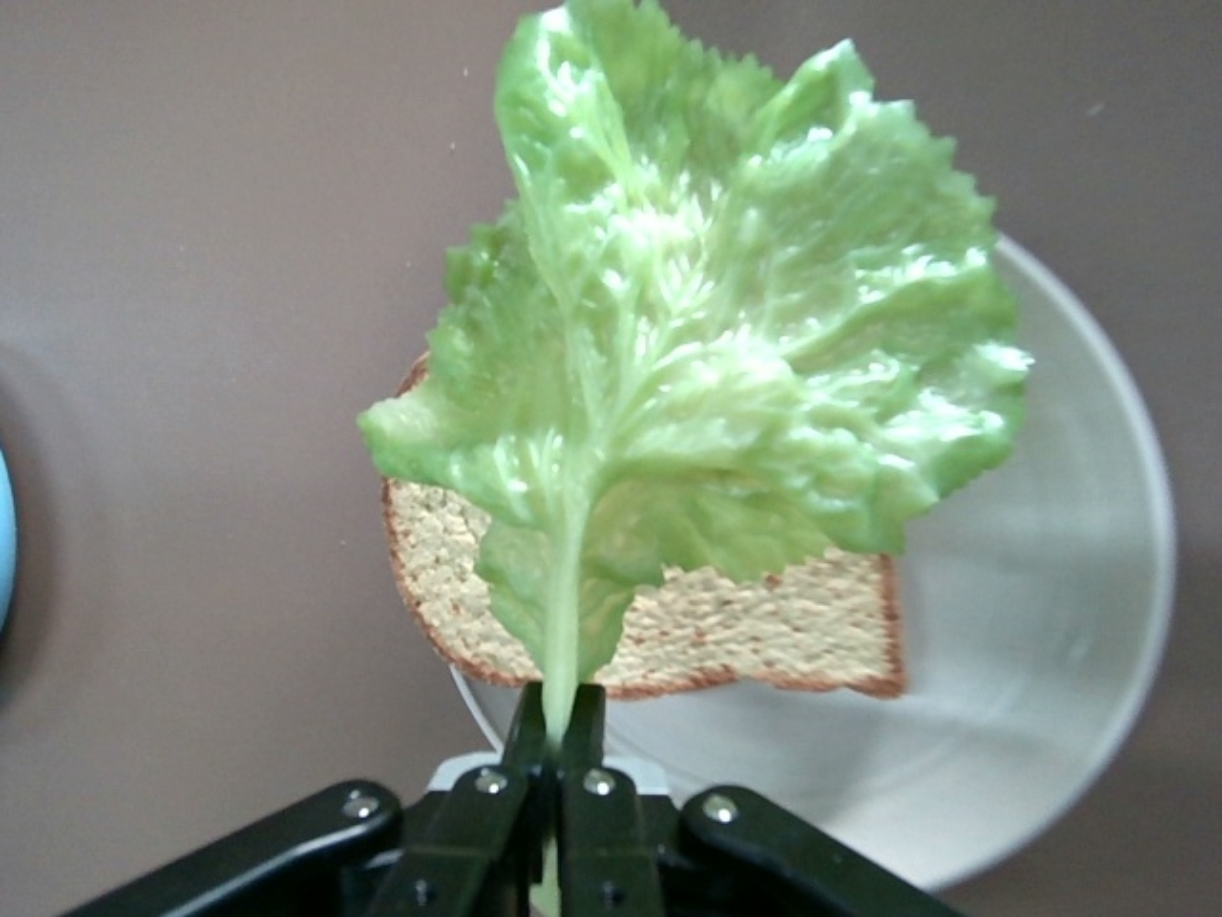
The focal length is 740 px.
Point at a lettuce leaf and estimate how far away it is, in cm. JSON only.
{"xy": [709, 383], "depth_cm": 13.2}
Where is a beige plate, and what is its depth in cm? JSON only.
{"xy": [1070, 631], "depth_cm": 18.1}
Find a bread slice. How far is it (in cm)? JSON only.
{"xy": [764, 631], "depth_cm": 19.7}
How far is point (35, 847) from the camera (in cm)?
34.1
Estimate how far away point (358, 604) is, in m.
0.274
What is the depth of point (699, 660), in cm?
20.1
